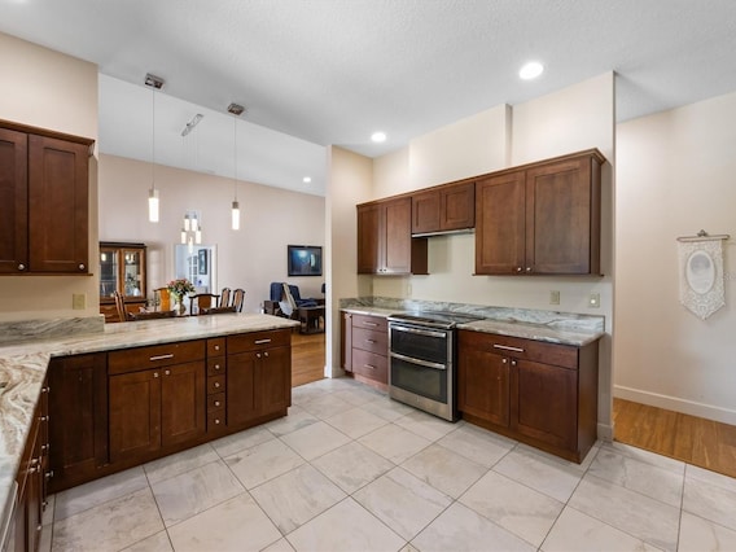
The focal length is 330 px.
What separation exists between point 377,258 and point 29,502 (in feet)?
12.0

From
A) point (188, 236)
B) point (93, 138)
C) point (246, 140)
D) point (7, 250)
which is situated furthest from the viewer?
point (188, 236)

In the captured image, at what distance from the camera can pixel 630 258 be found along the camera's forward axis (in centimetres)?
372

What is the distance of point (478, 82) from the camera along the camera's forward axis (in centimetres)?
300

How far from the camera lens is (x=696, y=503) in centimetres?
215

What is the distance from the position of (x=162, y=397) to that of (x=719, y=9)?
4525 millimetres

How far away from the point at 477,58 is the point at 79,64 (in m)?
3.16

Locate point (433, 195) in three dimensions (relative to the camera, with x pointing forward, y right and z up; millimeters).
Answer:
(3739, 714, 901)

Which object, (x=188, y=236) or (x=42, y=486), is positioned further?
(x=188, y=236)

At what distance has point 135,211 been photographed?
5.95 metres

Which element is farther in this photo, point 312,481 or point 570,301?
point 570,301

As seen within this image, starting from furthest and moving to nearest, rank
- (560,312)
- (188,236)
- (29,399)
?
(188,236)
(560,312)
(29,399)

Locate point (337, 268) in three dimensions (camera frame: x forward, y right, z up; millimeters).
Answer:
(4453, -423, 96)

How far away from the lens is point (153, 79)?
283cm

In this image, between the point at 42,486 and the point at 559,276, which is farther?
the point at 559,276

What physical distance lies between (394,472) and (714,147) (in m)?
4.06

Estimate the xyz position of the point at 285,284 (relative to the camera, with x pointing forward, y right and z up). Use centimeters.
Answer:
(763, -193, -19)

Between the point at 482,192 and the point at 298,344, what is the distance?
440 cm

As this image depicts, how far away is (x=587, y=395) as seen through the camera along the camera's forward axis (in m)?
2.69

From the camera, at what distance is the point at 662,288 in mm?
3536

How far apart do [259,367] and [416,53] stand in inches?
114

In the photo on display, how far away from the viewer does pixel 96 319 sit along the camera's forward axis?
259 centimetres
